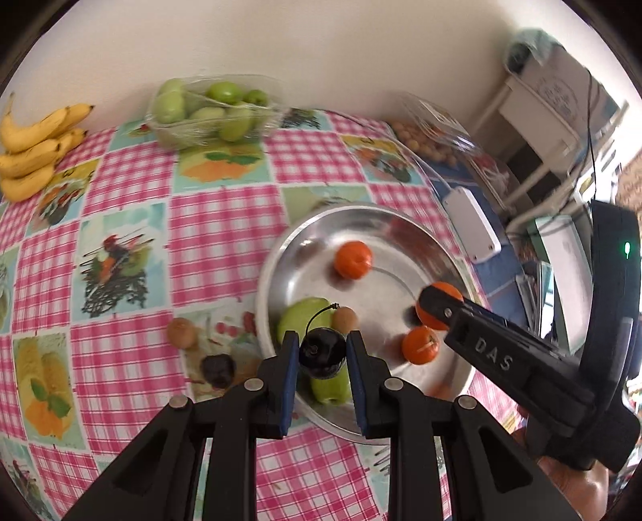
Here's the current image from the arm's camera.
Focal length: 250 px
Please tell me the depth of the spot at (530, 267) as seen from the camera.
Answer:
37.4 cm
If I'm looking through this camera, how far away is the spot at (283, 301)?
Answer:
21.1 cm
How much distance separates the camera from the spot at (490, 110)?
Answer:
39.4 cm
